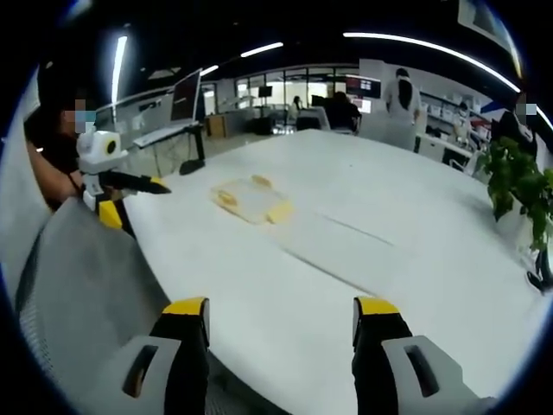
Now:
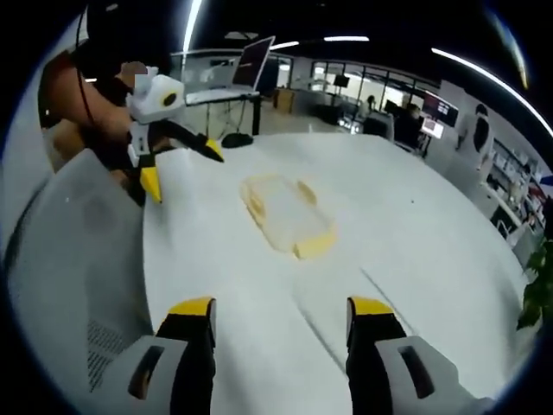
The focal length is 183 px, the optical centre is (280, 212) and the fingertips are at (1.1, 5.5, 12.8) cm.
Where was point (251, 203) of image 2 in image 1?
[221, 200]
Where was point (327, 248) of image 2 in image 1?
[291, 211]
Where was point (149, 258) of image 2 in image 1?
[156, 267]
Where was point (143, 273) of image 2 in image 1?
[158, 285]
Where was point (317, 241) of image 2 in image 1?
[282, 209]
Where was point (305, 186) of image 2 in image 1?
[258, 177]
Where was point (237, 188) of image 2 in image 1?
[206, 195]
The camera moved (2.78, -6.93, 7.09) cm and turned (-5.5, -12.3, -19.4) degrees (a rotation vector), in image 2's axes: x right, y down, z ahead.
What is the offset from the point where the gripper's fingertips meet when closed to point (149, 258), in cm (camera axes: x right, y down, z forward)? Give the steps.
Match in image 1: (156, 267)
Lens distortion: large, but it has little effect on this depth
With the camera's turn undone = (156, 267) rotated by (5.5, 12.3, 19.4) degrees = (201, 211)
Parallax in x = 201 - 149 = 52 px
Pixels from centre = 201 - 280 = -79 px
Depth = (focal length * move right - pixels from centre * move ahead) / parallax = (183 * 2.78 - (-79) * 7.09) / 52 = (508.74 - (-560.11)) / 52 = 1068.85 / 52 = 20.6 cm
Right of the camera ≈ -18.7 cm
Down from the camera ≈ 6.5 cm
Offset = (right, down, depth) - fingertips = (-18.7, 6.5, 20.6) - (1.1, 5.5, 12.8) = (-19.8, 1.0, 7.8) cm
If I closed now, would that point be between the fingertips? no
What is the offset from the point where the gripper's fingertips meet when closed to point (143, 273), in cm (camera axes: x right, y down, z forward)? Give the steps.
Match in image 1: (158, 285)
Lens distortion: too large to triangulate
Estimated depth ≈ 18.7 cm
Right of the camera ≈ -18.7 cm
Down from the camera ≈ 8.3 cm
Offset = (right, down, depth) - fingertips = (-18.7, 8.3, 18.7) - (1.1, 5.5, 12.8) = (-19.8, 2.8, 5.9) cm
If I closed now, would that point be between the fingertips? no
